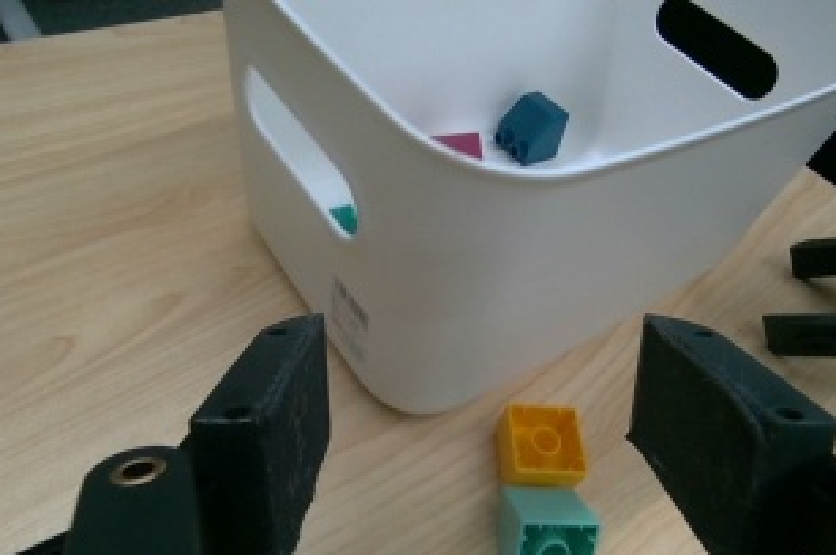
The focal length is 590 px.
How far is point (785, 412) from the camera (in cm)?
7.2
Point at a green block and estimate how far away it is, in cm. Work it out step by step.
Location: (545, 523)
Opposite edges: (499, 542), (597, 542)
Size in the image = 597 - 499 = 98 px
Physical size ≈ 3.7 cm
Depth = focal length × physical size / size in the image = 590 × 3.7 / 98 = 22.3 cm
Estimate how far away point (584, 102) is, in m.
0.392
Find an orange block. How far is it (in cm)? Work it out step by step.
Location: (537, 431)
Opposite edges: (499, 444), (581, 444)
Size in the image = 581 - 499 = 82 px
Physical size ≈ 3.5 cm
Depth = focal length × physical size / size in the image = 590 × 3.5 / 82 = 25.2 cm
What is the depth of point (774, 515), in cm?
7.2
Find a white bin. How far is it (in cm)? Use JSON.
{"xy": [502, 257], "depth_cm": 17.3}
